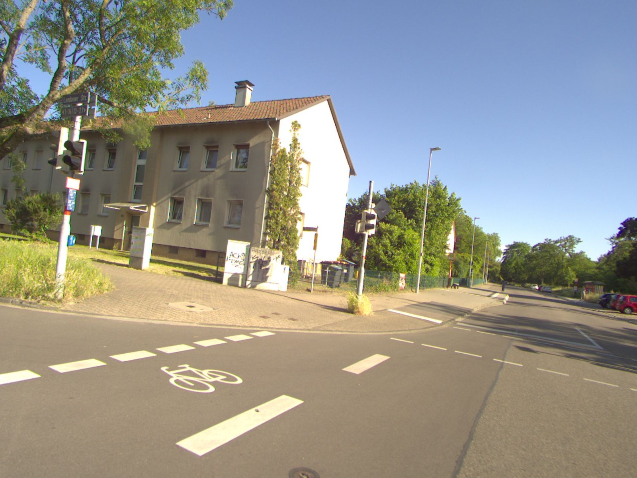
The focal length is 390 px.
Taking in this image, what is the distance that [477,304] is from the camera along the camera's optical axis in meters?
22.0

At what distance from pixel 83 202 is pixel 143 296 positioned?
802 inches

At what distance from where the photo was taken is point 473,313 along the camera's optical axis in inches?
692

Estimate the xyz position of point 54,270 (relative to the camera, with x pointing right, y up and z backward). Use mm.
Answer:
(-5348, -606, -7818)

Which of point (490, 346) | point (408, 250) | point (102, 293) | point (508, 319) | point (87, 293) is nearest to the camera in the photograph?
point (87, 293)

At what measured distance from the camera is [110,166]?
1000 inches

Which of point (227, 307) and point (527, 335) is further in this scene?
point (527, 335)

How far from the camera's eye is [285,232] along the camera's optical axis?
1428cm

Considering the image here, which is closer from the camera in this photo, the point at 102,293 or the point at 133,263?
the point at 102,293

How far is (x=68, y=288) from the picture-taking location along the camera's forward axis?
7450mm

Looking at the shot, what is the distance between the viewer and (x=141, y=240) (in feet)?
46.1

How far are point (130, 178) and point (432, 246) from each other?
2245 cm

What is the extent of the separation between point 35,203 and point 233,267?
12410 mm

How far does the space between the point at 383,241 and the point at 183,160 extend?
1326 cm

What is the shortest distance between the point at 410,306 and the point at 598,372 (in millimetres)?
7813

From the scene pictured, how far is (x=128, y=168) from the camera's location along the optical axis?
2301 cm

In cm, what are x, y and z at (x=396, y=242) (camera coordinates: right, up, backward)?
(519, -22, -2628)

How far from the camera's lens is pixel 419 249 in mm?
26564

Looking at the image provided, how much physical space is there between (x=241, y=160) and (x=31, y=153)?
18701 mm

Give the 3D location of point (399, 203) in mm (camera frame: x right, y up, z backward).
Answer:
(6005, 2552, -29500)

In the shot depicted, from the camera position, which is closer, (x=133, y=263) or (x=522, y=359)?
(x=522, y=359)

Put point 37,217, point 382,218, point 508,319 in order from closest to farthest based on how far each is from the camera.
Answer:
point 382,218 → point 508,319 → point 37,217

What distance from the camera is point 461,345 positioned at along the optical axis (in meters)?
8.77
